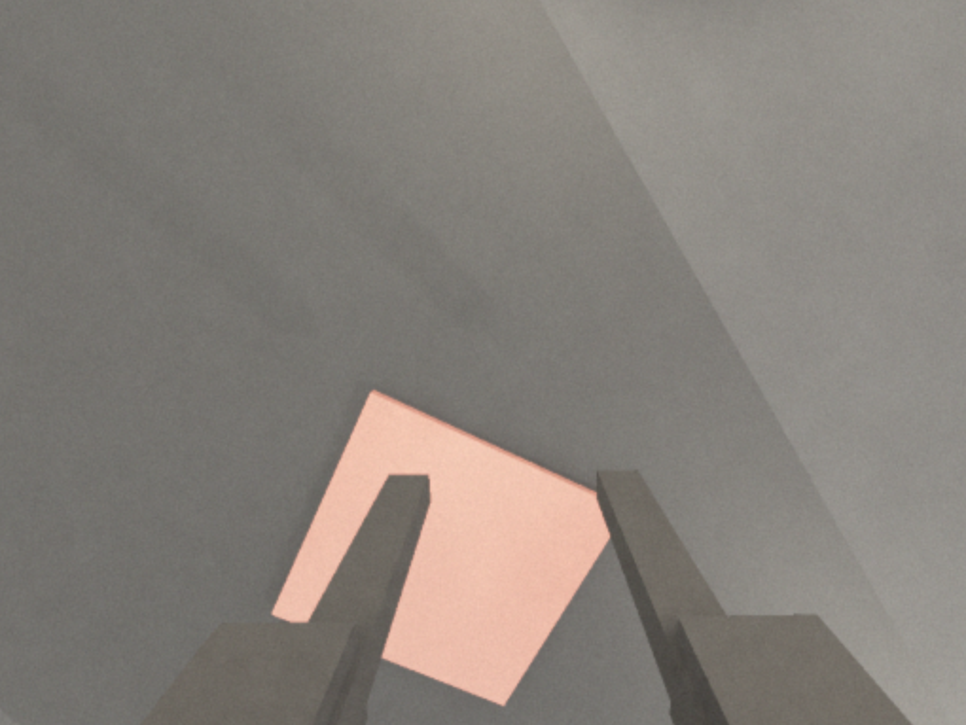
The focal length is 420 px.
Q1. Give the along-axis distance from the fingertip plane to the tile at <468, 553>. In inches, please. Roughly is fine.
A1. About 1in along the axis.

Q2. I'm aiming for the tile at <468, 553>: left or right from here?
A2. Left, judging by the image.

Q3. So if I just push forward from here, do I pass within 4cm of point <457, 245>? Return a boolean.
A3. false

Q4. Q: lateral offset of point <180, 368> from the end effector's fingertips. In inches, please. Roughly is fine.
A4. Something like 5in to the left.

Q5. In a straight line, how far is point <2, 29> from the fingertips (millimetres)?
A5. approx 209mm

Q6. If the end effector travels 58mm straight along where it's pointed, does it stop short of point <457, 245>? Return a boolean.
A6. false

